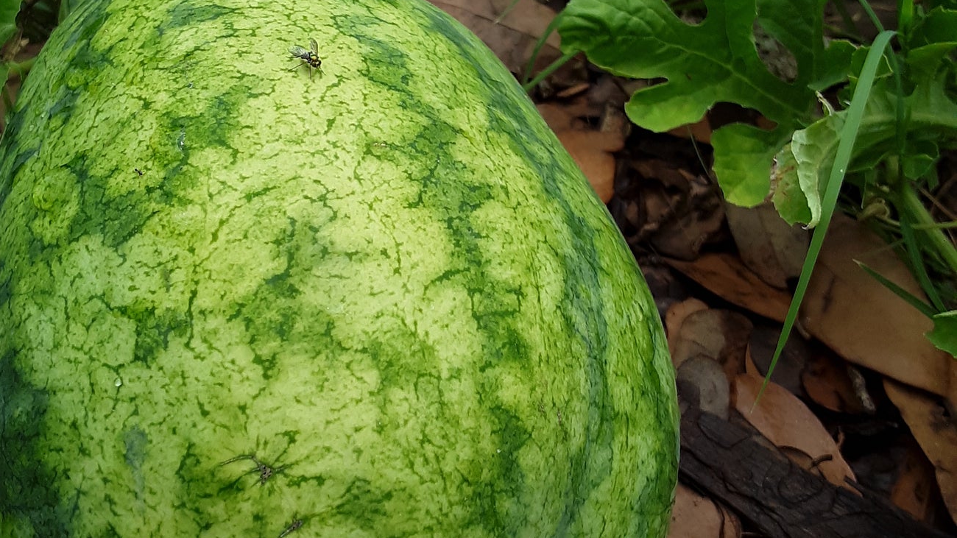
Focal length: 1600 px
**Question:** Distance of the broad green leaf at (679,44) from the lens?
**Answer:** About 59.6 cm

